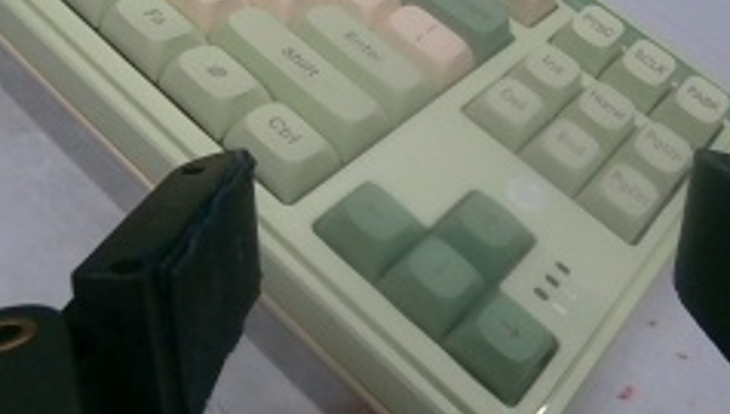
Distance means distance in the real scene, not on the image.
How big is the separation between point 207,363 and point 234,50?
10.9 centimetres

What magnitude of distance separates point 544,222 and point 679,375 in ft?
0.195

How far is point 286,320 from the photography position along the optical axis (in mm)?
155

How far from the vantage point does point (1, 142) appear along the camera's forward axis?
171mm

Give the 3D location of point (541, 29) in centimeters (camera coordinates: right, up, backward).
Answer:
(5.6, 5.7, -20.7)

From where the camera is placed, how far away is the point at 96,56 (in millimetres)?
166

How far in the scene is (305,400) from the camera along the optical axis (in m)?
0.150

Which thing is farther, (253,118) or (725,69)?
(725,69)

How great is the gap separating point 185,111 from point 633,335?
0.132 metres

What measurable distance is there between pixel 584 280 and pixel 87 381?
0.119 m

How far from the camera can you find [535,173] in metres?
0.173

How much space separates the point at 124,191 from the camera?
6.70 inches

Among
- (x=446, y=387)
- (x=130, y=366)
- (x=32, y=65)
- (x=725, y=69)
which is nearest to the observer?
(x=130, y=366)

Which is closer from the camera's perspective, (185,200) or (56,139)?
(185,200)

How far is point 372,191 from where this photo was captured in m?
0.153

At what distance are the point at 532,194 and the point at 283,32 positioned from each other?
0.077 metres

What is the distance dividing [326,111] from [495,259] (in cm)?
5.3

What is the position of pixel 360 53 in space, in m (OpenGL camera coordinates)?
(-0.001, 0.041, -0.176)

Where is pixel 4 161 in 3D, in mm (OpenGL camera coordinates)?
(-87, 11, -168)

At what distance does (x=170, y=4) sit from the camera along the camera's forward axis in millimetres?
179

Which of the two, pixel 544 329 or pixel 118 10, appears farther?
pixel 118 10

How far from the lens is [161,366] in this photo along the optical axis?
7.1 cm

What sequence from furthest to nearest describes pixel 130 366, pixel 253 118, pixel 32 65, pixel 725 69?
pixel 725 69
pixel 32 65
pixel 253 118
pixel 130 366
